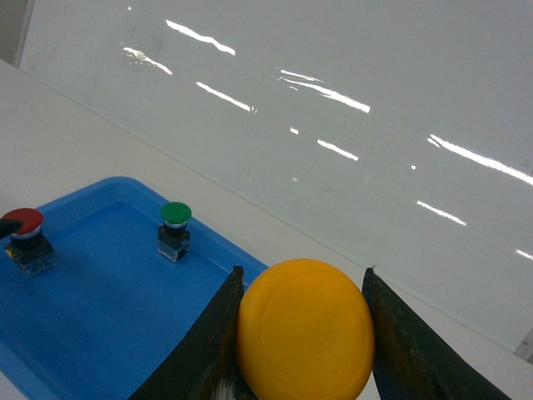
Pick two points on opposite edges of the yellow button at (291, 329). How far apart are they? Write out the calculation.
Actual size ≈ 3.4 cm
Edge pixels: (237, 329), (372, 329)
Size in pixels = 372 − 237 = 135 px
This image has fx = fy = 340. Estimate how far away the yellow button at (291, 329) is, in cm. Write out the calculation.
Distance from the camera = focal length × actual size / size in pixels = 340 × 3.4 / 135 = 8.6 cm
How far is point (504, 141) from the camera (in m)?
0.466
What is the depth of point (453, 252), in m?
0.508
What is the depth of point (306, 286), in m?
0.086
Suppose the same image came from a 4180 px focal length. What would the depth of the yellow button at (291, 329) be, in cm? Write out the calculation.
Distance from the camera = focal length × actual size / size in pixels = 4180 × 3.4 / 135 = 105.3 cm
